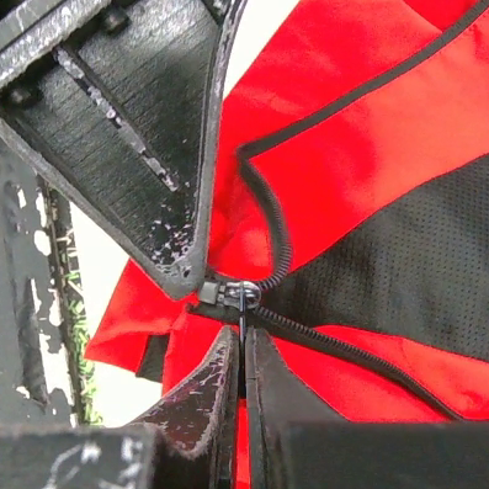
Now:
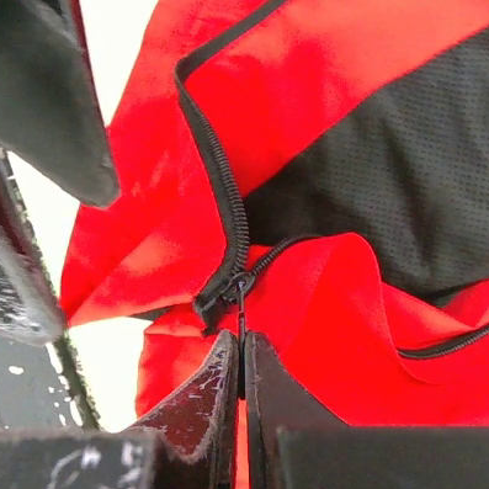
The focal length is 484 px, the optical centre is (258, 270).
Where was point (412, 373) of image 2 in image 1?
hidden
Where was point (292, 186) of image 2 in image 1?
[345, 261]
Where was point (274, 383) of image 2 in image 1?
on the gripper
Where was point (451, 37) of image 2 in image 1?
[485, 148]
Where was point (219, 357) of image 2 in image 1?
on the gripper
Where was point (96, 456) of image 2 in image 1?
on the gripper
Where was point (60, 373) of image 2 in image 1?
hidden
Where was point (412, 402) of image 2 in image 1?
out of view
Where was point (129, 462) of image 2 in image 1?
on the gripper
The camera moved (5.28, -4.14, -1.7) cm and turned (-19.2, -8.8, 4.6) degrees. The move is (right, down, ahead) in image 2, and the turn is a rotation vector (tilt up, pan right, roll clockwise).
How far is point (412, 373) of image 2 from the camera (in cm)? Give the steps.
Match in image 1: hidden, so can't triangulate
Estimated depth ≈ 19.4 cm
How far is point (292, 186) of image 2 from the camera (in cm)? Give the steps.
Match in image 1: (345, 261)
Lens distortion: small
Corrected for the turn = (345, 261) rotated by (19.2, 8.8, -4.6) degrees = (426, 76)
Shift in x = 426 − 292 = 134 px
Pixels from centre = 426 − 258 = 168 px
Depth = (focal length × move right − pixels from centre × move ahead) / shift = (484 × 5.28 − 168 × (-1.7)) / 134 = (2555.52 − (-285.6)) / 134 = 2841.12 / 134 = 21.2 cm
